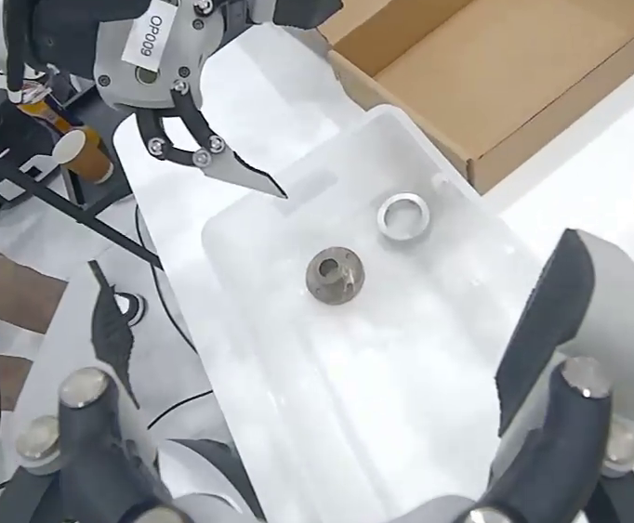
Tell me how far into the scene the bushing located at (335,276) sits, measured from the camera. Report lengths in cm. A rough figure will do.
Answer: Roughly 41 cm.
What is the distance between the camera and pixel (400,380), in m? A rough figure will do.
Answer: Roughly 0.37 m.
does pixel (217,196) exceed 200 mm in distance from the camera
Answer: Yes.
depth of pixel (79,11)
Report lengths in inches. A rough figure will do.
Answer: Roughly 6 in.
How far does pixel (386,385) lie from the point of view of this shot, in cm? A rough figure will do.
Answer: Roughly 38 cm.
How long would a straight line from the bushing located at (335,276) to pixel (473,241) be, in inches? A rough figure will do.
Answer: Roughly 5 in.
